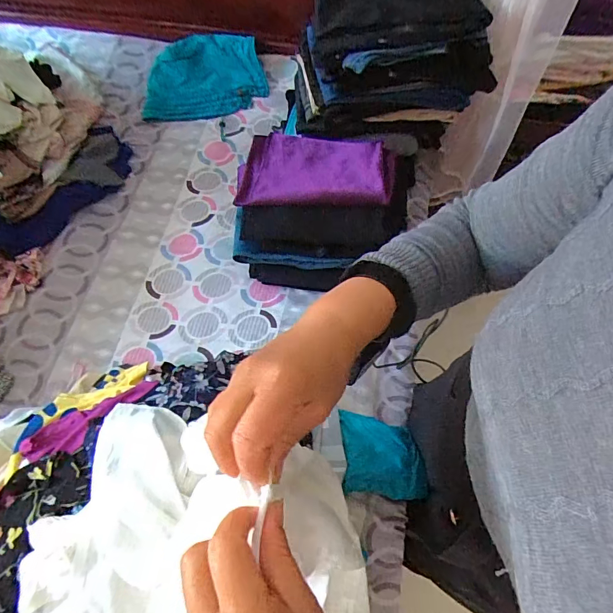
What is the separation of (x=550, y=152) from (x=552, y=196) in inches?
1.30

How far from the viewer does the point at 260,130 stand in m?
1.161

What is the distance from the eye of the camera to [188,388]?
2.303ft

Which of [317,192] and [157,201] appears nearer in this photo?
[317,192]

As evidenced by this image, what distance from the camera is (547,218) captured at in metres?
0.281

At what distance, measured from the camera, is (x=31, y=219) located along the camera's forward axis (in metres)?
0.975

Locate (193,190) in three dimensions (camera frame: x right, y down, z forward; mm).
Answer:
(-297, -306, 1064)

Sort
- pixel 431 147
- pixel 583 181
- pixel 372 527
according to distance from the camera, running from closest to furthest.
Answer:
pixel 583 181 → pixel 372 527 → pixel 431 147

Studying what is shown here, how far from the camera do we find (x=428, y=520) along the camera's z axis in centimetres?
72.4

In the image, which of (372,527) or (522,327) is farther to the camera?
(372,527)

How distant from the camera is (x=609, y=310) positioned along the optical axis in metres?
0.181

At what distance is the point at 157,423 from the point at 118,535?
0.153 m

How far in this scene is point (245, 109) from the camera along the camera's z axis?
1.188 m

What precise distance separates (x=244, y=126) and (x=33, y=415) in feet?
2.900

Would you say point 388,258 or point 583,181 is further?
point 388,258

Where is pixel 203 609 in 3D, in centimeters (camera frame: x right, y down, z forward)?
(-4.9, 14.6, 19.5)

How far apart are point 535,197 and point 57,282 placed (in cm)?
99.7

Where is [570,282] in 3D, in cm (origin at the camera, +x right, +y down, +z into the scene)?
(13.1, -1.2, 20.1)

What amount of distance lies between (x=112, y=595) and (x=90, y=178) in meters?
0.943

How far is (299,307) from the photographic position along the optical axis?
0.900m

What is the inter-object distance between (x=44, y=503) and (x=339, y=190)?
2.270ft

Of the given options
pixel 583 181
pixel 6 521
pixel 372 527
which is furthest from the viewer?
pixel 372 527

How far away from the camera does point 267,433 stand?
0.747 feet
